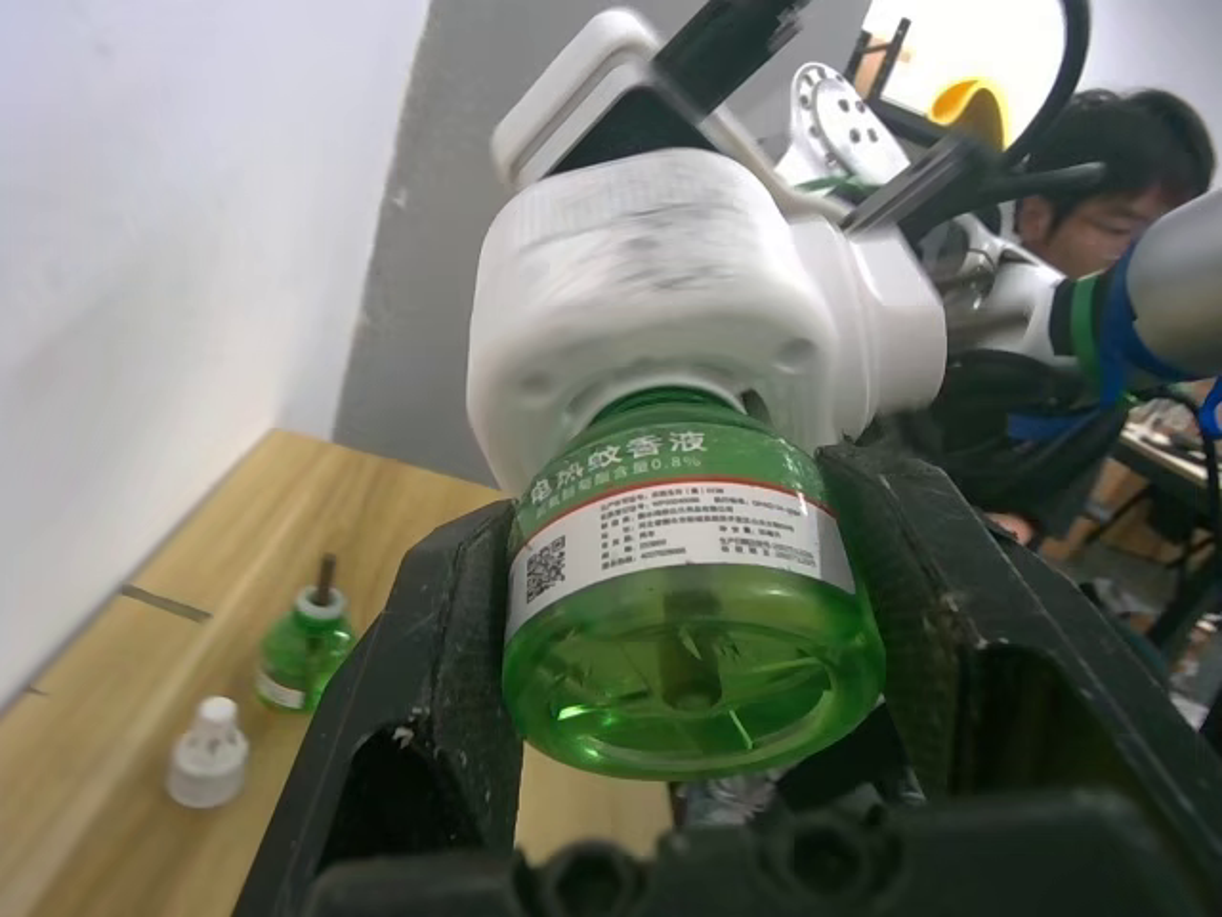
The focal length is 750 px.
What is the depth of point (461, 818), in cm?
6.6
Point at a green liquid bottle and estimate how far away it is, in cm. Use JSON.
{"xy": [676, 591], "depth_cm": 7.2}
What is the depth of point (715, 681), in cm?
7.9
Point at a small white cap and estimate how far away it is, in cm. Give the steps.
Location: (203, 751)
Edge pixels: (198, 809), (222, 697)
Apparent size = √((222 − 198)² + (809 − 697)²) = 115 px
Physical size ≈ 4.3 cm
Distance from the camera = focal length × physical size ÷ apparent size = 750 × 4.3 ÷ 115 = 28.0 cm
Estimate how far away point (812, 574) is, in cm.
7.6
